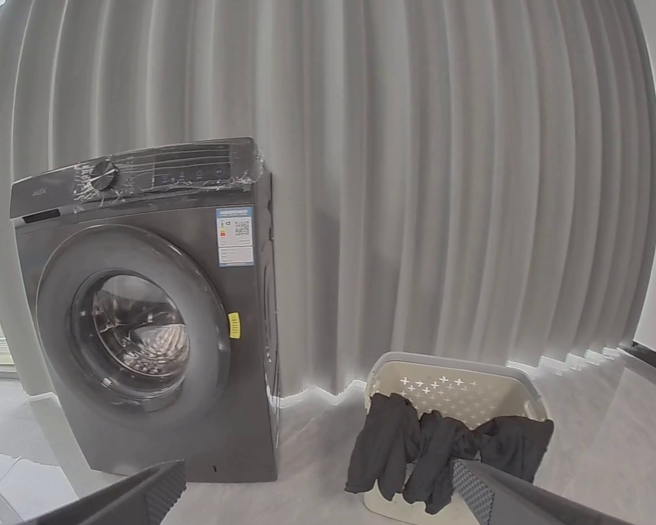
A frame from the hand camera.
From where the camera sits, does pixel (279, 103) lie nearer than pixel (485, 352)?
yes
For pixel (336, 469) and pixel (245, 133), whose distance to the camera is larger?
pixel (245, 133)
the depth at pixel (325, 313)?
105.4 centimetres
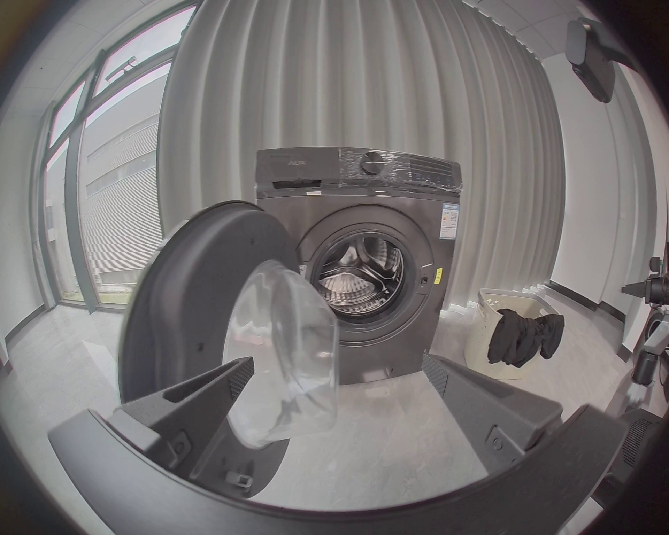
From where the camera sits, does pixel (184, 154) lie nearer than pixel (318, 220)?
no
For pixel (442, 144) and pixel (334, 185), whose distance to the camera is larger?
pixel (442, 144)
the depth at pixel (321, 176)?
41.2 centimetres
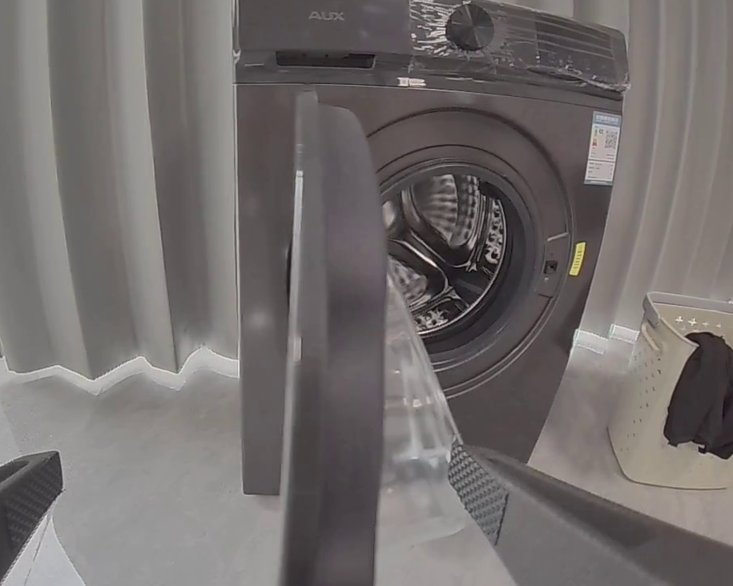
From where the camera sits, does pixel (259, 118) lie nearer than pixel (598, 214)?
yes
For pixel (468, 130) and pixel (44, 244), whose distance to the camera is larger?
pixel (44, 244)
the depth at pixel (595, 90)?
56.7 centimetres
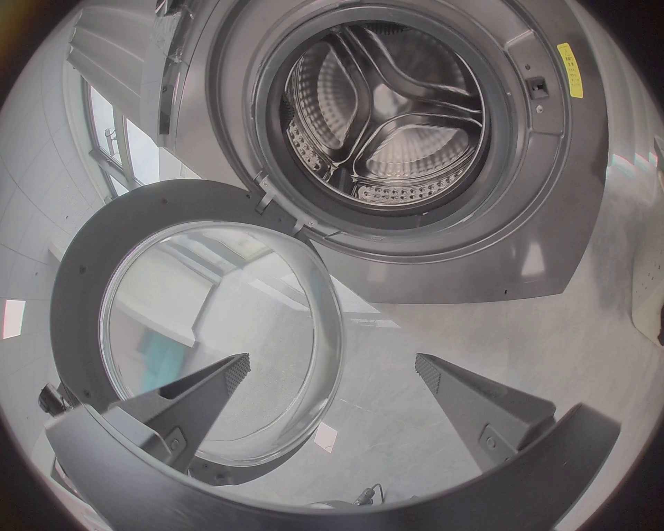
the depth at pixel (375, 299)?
59.5 centimetres
